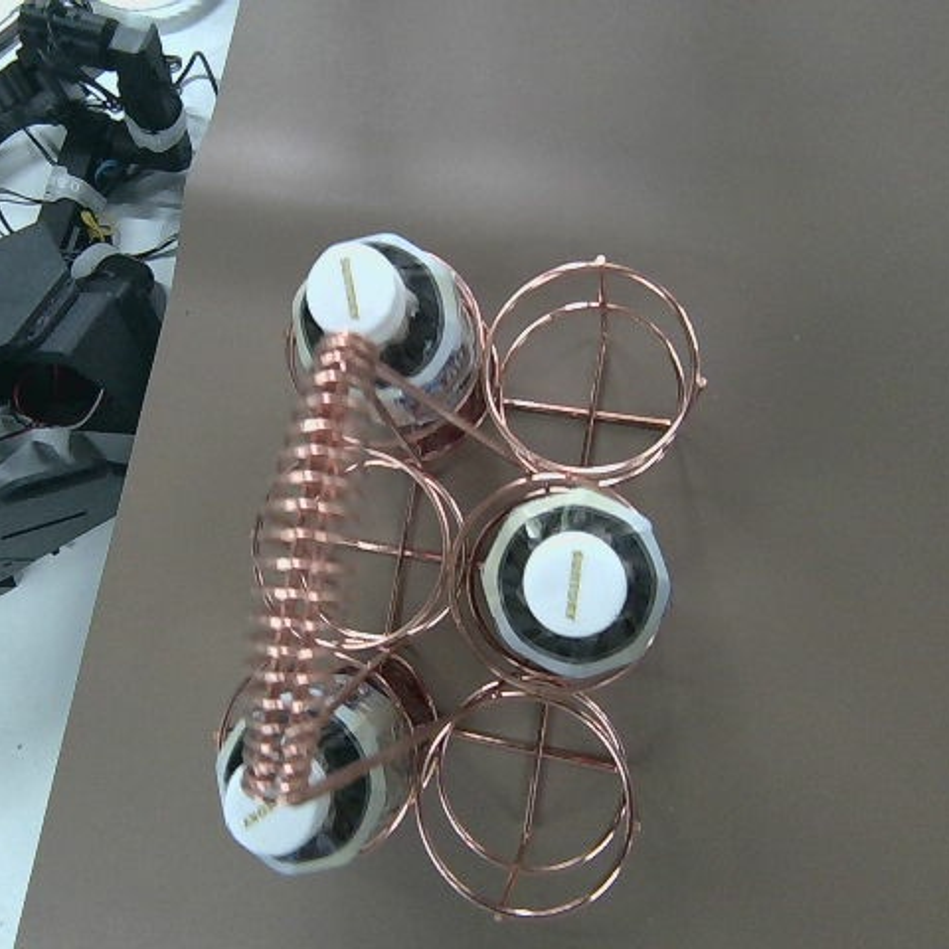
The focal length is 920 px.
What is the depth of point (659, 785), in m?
0.46
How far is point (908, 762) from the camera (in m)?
0.44
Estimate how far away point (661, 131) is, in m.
0.49
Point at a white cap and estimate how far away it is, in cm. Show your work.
Position in the image: (574, 574)
Endpoints: (544, 544), (606, 626)
Size in the image = sqrt((606 - 544)^2 + (626 - 544)^2) = 103 px
Physical size ≈ 2.9 cm
Depth = focal length * physical size / size in the image = 920 * 2.9 / 103 = 25.9 cm
